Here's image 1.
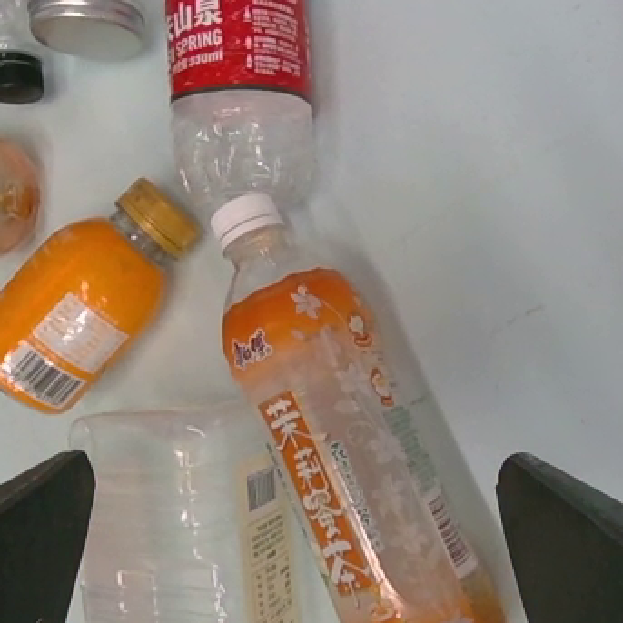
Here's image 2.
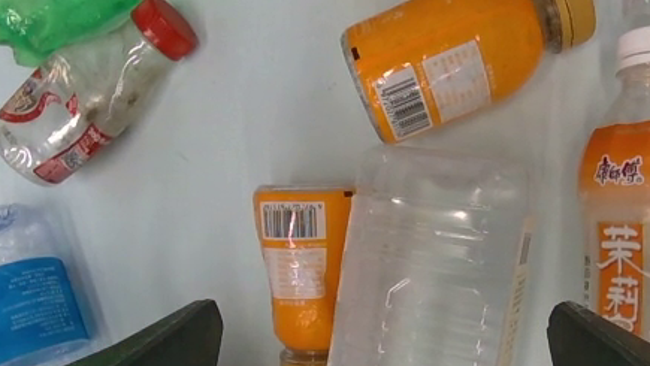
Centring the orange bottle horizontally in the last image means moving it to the left.
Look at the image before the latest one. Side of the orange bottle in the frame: left.
